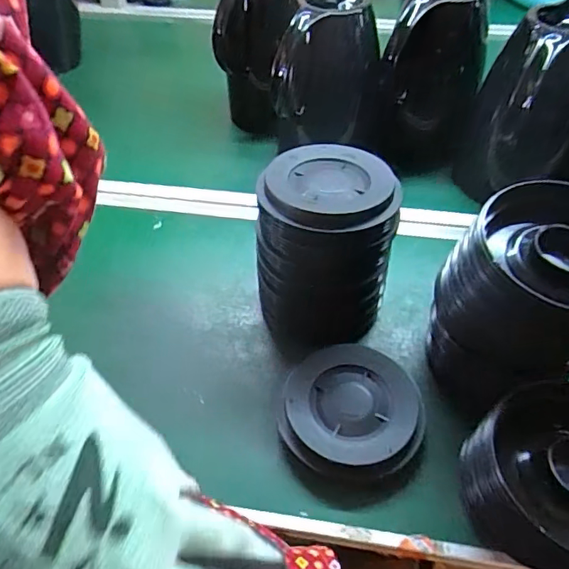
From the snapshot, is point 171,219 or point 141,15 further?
point 141,15

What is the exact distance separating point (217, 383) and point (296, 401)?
3.34 inches

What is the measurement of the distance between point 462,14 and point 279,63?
0.216m

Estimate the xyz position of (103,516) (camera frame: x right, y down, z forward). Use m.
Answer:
(-0.043, 0.056, 0.120)

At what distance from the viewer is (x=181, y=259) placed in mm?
561

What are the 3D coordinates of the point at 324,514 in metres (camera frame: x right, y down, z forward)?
(0.031, 0.177, 0.384)

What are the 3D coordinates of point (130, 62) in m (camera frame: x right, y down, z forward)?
(-0.289, -0.416, 0.933)

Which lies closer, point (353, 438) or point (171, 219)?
point (353, 438)

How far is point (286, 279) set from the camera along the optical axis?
450mm

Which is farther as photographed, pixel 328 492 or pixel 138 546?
pixel 328 492

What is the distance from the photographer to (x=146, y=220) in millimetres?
599

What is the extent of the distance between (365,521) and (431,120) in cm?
53.7

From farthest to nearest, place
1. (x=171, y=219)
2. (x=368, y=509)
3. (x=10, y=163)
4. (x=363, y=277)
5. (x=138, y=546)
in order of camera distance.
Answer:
(x=171, y=219)
(x=363, y=277)
(x=368, y=509)
(x=10, y=163)
(x=138, y=546)

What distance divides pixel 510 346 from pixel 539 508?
0.384 ft

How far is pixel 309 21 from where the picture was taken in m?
0.513

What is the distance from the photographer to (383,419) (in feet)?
1.350

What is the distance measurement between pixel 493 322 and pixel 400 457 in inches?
5.07

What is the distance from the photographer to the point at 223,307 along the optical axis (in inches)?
20.24

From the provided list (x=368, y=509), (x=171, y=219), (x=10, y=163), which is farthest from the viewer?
(x=171, y=219)

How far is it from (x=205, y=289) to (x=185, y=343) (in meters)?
0.071

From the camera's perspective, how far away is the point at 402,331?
49.6 centimetres

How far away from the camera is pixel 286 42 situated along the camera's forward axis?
531 mm

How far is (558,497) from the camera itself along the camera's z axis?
0.336 metres
